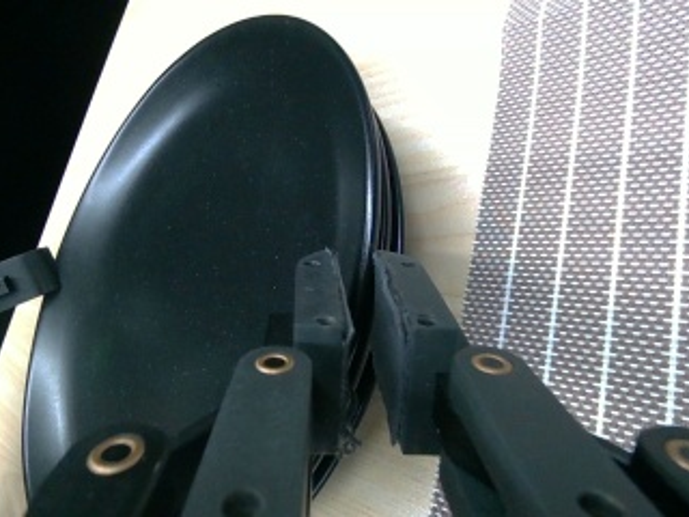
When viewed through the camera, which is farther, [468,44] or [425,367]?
[468,44]

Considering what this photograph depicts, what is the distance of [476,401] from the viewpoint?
0.06m

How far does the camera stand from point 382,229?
11.6 cm

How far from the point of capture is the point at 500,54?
0.532ft

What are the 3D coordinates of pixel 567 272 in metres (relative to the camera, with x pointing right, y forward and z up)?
(0.059, 0.129, -0.004)

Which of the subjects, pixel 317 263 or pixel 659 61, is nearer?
pixel 317 263

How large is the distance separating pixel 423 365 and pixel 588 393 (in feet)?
0.21

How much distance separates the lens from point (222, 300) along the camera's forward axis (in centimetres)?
19.1

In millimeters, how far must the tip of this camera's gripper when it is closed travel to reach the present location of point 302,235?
62

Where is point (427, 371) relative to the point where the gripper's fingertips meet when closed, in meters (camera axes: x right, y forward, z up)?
(0.012, -0.036, -0.012)

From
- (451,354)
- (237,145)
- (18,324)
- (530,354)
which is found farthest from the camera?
(18,324)

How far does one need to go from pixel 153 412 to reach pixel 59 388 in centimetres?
6.6

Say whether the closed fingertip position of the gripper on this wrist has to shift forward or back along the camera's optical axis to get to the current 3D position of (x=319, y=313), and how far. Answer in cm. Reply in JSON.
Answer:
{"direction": "back", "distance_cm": 3.4}

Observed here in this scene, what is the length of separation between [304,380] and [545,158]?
11.0 cm

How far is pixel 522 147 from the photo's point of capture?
14.8cm

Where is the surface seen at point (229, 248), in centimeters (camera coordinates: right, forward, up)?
(-4.9, 19.7, 0.4)

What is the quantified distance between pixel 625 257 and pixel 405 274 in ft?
0.21

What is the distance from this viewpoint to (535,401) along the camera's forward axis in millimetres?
63

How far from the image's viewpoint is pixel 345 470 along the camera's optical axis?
0.15 metres

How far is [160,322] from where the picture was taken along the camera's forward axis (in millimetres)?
208

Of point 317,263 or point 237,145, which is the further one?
point 237,145

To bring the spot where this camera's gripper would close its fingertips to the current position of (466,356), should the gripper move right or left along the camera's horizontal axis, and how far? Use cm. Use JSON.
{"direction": "right", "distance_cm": 1.7}

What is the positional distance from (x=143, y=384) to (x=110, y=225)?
0.303ft

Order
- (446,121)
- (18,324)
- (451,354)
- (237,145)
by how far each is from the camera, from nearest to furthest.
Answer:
(451,354) < (446,121) < (237,145) < (18,324)

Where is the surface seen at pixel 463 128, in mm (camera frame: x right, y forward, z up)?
(41, 164, 45)

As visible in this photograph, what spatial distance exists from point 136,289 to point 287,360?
0.586ft

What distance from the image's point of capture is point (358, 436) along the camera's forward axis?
0.15 meters
